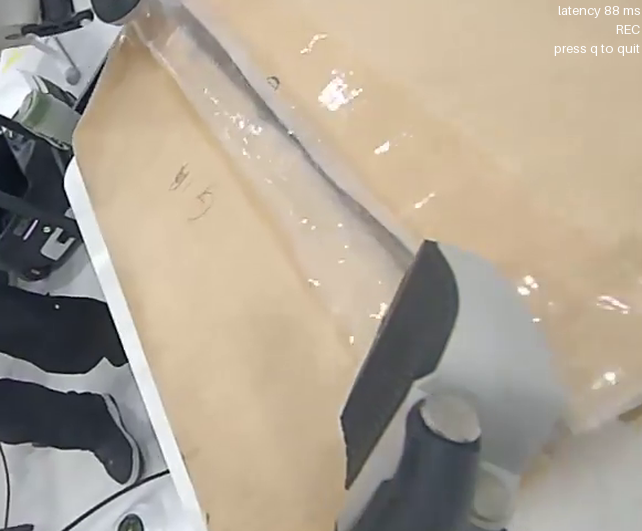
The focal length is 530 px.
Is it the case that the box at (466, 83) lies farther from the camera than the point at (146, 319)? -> No
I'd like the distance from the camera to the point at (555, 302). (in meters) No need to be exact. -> About 0.15 metres
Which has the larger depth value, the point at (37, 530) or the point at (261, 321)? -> The point at (37, 530)
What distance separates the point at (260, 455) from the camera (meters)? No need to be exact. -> About 0.19 metres
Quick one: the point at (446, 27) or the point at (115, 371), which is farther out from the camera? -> The point at (115, 371)
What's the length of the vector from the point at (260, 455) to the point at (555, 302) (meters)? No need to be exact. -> About 0.10 metres
